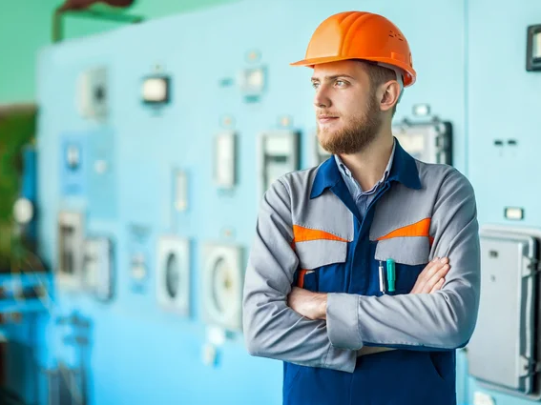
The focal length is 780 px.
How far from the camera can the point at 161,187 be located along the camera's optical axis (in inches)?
183

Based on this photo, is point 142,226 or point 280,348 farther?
point 142,226

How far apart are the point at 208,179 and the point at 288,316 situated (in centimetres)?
232

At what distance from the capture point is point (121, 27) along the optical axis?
5.03 metres

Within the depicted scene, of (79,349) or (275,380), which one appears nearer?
(275,380)

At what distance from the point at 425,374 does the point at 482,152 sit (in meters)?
1.13

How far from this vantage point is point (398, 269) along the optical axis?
201 centimetres

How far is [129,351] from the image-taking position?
5.03 m

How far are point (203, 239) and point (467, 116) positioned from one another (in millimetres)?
1867

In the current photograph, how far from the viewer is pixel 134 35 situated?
4.86 m

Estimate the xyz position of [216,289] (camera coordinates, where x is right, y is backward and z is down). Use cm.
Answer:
(-29, -418, 47)

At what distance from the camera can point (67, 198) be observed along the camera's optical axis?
5.82 metres

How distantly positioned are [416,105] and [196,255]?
1774mm

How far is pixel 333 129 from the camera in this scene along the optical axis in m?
2.03

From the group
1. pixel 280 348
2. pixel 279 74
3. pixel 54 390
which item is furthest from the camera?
pixel 54 390

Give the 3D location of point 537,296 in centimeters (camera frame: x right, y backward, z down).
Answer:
(92, -269, 33)

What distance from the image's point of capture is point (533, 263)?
2658 millimetres

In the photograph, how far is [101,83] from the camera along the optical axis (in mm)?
5239

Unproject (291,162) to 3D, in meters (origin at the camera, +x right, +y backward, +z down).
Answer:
(0.10, -3.62, -0.19)

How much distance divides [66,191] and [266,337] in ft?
13.5

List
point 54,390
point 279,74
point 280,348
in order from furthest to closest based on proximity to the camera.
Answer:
point 54,390 → point 279,74 → point 280,348

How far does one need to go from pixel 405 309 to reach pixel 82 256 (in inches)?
156

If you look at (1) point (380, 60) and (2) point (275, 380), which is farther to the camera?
(2) point (275, 380)
